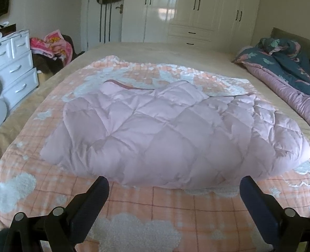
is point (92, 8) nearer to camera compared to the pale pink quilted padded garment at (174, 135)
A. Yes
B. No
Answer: B. No
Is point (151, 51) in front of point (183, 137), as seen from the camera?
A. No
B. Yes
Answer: A. No
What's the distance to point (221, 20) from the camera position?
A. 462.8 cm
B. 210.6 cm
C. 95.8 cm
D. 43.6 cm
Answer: B. 210.6 cm
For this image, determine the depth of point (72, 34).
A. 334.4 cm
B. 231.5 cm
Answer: B. 231.5 cm
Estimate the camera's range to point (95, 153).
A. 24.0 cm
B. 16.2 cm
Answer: A. 24.0 cm
